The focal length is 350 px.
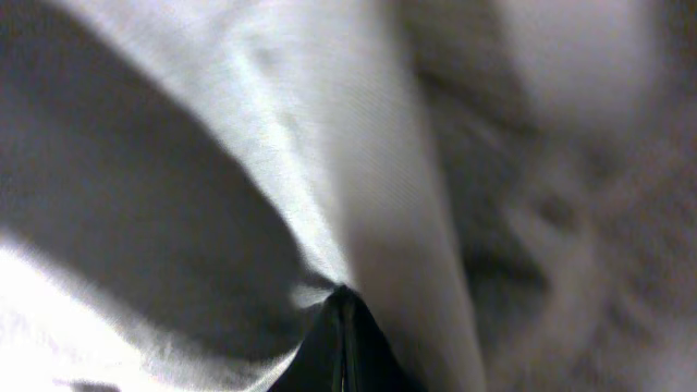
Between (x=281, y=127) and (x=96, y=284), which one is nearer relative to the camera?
(x=281, y=127)

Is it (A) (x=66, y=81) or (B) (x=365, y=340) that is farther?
(A) (x=66, y=81)

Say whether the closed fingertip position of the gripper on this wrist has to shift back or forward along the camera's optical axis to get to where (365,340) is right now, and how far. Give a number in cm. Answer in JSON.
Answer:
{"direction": "back", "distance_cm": 2.7}

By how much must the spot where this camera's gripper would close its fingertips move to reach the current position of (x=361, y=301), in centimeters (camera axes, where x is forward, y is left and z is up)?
(-0.6, -0.4, 0.8)

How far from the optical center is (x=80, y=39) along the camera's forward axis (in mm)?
94

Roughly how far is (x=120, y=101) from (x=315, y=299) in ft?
0.26

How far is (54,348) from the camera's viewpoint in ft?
0.42

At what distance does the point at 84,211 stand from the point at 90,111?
0.103 feet

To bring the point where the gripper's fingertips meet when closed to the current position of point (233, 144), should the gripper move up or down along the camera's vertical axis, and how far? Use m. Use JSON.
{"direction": "up", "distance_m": 0.049}

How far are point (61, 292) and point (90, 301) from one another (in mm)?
11

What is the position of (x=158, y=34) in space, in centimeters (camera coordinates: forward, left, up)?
(9.0, 4.8, 4.1)

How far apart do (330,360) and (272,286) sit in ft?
0.16

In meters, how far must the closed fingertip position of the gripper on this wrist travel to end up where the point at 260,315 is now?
0.03

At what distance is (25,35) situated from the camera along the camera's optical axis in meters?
0.10

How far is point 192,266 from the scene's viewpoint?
4.23 inches

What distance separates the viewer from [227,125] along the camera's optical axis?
0.10 metres

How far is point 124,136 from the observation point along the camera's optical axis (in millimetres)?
101

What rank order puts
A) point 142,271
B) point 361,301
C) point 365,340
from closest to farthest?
point 365,340 < point 361,301 < point 142,271

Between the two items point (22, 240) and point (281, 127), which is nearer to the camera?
point (281, 127)

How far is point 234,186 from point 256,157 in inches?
0.44

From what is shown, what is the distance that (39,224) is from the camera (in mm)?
113

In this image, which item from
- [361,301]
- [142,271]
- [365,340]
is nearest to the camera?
[365,340]

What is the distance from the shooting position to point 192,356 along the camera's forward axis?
0.382ft

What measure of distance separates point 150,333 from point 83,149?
6.3cm

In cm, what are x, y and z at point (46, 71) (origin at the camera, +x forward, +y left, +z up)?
(9.8, 8.4, 3.5)

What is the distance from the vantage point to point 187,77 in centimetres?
9.4

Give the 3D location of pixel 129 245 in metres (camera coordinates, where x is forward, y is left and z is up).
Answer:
(0.109, 0.067, -0.016)
